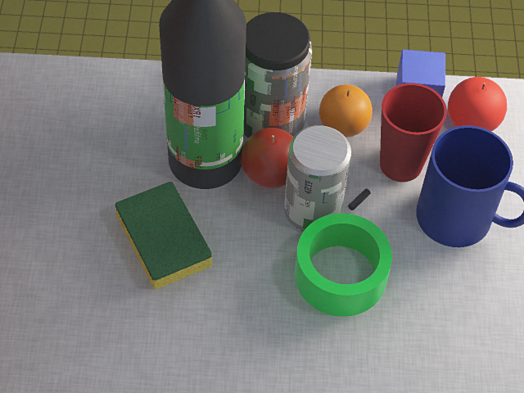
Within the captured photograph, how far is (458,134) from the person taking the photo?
3.925 ft

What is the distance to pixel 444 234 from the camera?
1.219 metres

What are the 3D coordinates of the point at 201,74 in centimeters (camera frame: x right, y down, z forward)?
(-6.0, -12.3, 109.7)

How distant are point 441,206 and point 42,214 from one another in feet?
1.474

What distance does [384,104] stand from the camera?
1.210 metres

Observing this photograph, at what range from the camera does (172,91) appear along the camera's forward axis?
44.92 inches

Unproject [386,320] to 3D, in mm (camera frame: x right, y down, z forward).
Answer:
(135, 134, 1181)

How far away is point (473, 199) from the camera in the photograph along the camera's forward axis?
1.153 metres

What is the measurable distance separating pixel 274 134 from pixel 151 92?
0.640ft

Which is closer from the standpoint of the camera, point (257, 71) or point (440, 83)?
point (257, 71)

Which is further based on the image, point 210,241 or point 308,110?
point 308,110

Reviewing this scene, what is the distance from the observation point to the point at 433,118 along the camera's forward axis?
48.86 inches

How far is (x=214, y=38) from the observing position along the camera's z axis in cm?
106.8

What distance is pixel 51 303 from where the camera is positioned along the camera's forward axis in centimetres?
118.0

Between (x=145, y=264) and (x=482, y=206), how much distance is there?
368mm

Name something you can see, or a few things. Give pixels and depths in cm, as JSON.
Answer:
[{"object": "sponge", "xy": [163, 235], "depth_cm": 120.1}, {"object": "mug", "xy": [471, 169], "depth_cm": 124.7}]

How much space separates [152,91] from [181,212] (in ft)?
0.659

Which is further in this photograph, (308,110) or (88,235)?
(308,110)
